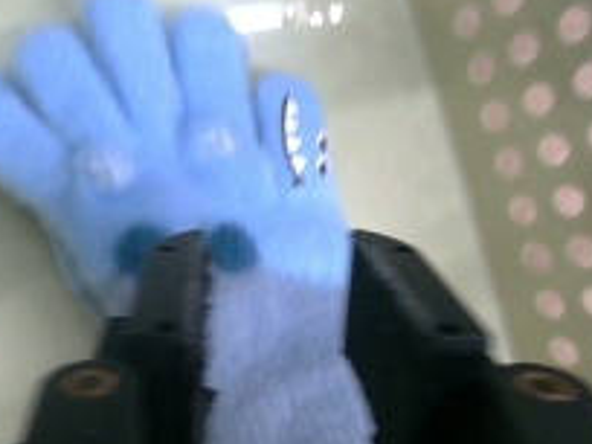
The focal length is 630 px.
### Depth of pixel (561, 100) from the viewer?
18.4 cm

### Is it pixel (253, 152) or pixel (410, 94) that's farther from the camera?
pixel (410, 94)

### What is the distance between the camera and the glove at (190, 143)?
15.4 cm

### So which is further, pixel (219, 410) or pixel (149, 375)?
pixel (219, 410)

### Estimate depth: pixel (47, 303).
15.5 cm

